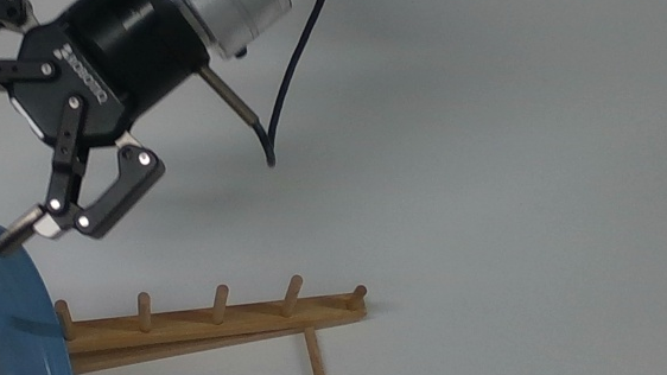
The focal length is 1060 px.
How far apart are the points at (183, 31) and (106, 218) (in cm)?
10.9
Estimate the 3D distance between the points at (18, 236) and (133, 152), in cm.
7.8
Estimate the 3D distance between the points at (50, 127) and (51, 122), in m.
0.003
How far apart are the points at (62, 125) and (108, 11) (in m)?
0.068
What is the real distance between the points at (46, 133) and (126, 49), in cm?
6.7
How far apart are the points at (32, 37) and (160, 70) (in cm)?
7.8
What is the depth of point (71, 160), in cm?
57.4
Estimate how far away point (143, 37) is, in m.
0.563
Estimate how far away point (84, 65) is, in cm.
58.8
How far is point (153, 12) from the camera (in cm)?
56.3
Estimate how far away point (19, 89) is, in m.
0.589
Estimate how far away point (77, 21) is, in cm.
57.0
